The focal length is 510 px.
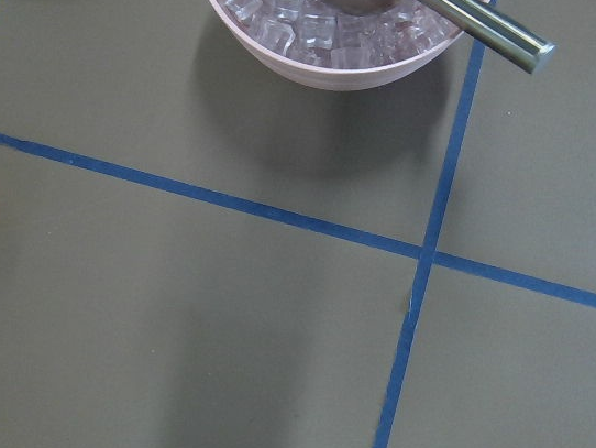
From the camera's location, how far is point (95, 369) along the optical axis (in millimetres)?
377

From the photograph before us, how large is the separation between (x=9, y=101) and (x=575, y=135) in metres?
0.45

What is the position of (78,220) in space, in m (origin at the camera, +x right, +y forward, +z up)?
(-0.171, 0.395, 0.003)

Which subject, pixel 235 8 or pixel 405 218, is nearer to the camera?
pixel 235 8

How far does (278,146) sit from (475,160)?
0.15 meters

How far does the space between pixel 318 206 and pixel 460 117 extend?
0.13m

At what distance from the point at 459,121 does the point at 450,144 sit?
2.0 cm

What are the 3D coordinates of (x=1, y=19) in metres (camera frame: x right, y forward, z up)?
(-0.250, 0.424, 0.173)

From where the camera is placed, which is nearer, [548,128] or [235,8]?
[235,8]

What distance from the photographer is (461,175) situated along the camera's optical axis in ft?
1.28

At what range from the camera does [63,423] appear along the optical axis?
0.37 m

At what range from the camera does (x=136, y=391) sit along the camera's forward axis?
0.37 metres

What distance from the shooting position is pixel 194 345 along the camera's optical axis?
0.38 meters

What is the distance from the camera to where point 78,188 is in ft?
1.31

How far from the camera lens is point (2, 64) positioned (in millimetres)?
418

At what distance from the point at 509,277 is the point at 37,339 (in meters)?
0.36

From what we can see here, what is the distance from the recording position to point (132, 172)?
1.311ft

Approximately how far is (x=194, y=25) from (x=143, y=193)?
145 millimetres

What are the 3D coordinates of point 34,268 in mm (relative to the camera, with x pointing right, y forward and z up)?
(-204, 390, -34)

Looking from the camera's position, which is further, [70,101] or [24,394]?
[70,101]

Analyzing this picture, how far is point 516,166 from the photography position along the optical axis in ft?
1.28
